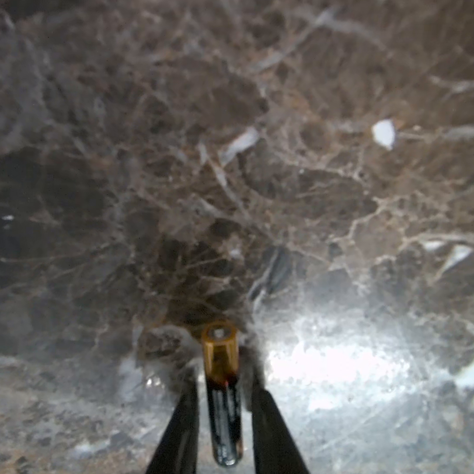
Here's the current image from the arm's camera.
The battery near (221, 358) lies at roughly 8.4 cm from the camera.
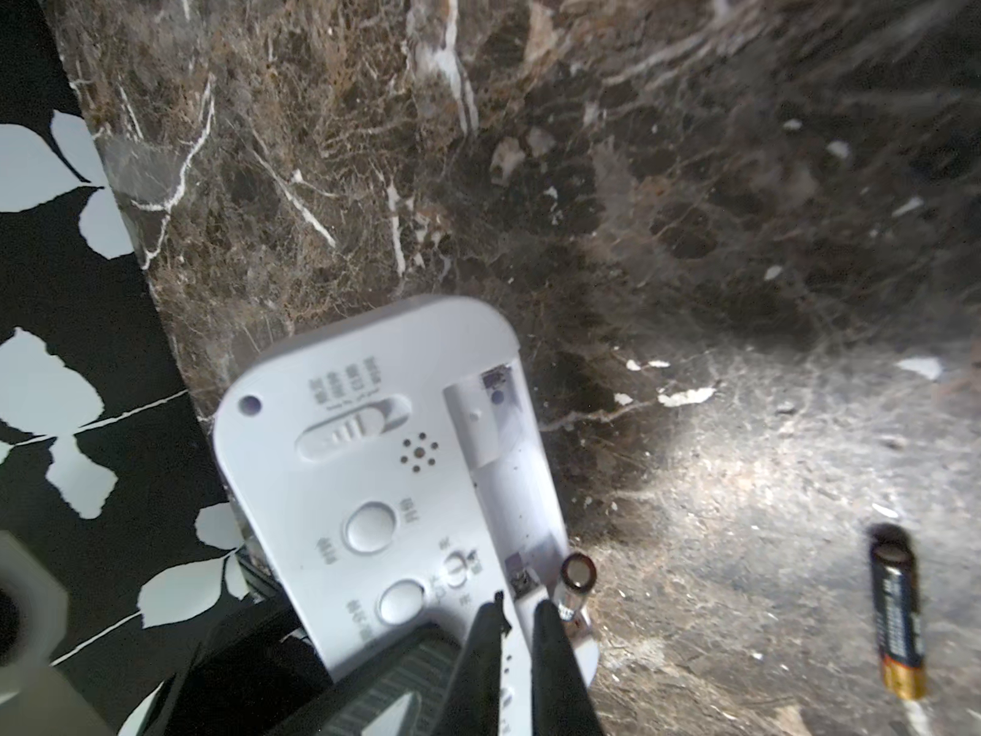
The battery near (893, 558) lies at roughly 11.4 cm from the camera.
